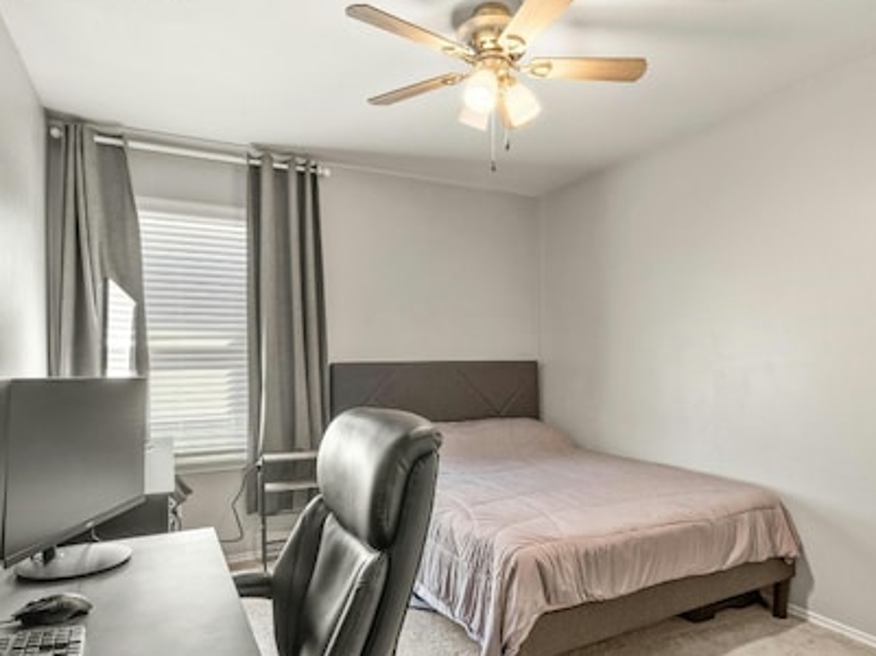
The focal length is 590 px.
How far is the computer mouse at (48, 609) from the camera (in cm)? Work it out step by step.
Edge pixels: (13, 617), (91, 603)
Actual span ≈ 16.4 cm
Span in the image = √((91 − 13)² + (617 − 603)²) = 79 px
Distance from the camera = focal length × actual span / span in the image = 590 × 16.4 / 79 = 122.5 cm
